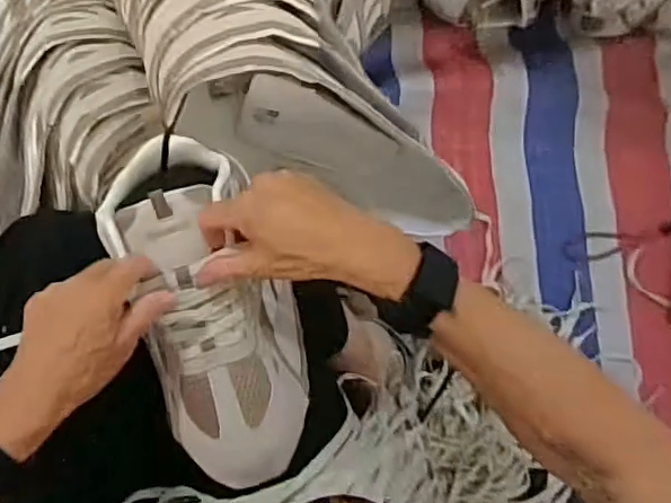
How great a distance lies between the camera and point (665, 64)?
0.924 metres

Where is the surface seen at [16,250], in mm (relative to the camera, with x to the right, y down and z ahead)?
(-266, 1, 504)

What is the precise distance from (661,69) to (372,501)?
719 mm

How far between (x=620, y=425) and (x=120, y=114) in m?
0.408

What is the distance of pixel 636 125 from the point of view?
3.029 feet

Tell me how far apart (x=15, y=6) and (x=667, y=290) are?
821 mm

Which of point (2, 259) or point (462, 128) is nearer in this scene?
point (2, 259)

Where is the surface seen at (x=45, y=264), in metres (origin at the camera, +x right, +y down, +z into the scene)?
(-0.246, 0.013, 0.519)

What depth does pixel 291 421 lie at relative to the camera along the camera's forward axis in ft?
1.549

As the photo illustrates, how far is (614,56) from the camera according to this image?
2.991 feet

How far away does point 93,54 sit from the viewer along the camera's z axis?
1.783 feet

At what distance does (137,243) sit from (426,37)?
580mm

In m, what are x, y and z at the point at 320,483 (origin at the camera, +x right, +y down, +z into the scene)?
(-0.015, 0.158, 0.475)

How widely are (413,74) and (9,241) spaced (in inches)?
22.71

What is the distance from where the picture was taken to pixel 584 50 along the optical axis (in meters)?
0.909

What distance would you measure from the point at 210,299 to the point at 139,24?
250 millimetres

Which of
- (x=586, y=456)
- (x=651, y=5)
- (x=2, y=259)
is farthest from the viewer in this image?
(x=651, y=5)

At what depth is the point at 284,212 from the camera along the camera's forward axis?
0.414 metres

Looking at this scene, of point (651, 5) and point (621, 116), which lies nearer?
point (651, 5)

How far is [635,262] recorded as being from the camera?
905 millimetres

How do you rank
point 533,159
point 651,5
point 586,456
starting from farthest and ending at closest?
point 533,159 → point 651,5 → point 586,456

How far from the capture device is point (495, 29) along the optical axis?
907 mm

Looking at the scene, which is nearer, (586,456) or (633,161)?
(586,456)
